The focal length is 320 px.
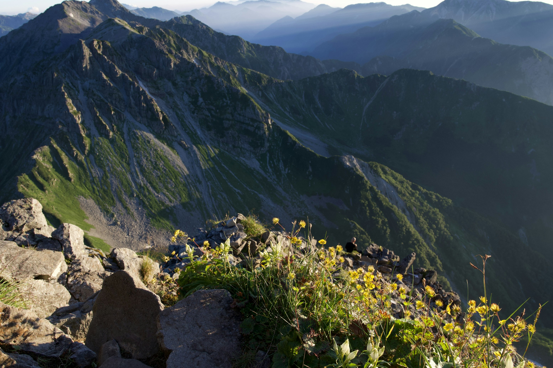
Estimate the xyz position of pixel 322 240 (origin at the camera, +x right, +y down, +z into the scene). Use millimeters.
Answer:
(1026, 1274, 7106)

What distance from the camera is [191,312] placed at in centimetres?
664

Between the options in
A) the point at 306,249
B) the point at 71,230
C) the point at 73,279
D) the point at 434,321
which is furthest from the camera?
the point at 71,230

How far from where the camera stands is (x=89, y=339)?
8.00 meters

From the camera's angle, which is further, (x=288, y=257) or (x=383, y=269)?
(x=383, y=269)

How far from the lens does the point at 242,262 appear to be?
10.4 metres

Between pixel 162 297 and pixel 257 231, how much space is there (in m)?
9.64

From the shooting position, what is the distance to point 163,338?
20.8 feet

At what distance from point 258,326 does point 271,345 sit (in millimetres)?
531

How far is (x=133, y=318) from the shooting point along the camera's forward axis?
24.9 feet

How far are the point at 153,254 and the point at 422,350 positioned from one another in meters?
32.1

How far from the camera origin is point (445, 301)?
2125 centimetres

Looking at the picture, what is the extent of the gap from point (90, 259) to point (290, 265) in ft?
43.1

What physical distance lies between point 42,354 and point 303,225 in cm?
579

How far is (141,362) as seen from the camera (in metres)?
6.91

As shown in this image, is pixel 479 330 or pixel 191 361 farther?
pixel 479 330

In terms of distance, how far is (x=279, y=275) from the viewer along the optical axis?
21.4 ft

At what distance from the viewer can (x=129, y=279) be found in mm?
7964

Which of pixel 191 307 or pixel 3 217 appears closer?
pixel 191 307

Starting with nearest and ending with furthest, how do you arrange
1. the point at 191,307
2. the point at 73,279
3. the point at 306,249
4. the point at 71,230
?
the point at 191,307 < the point at 306,249 < the point at 73,279 < the point at 71,230

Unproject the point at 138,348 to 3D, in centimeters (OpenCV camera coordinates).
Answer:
(-311, 374, 724)

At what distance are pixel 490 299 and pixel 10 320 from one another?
27.7 ft

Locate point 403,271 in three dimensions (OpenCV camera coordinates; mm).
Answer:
(9434, 6541, 23707)
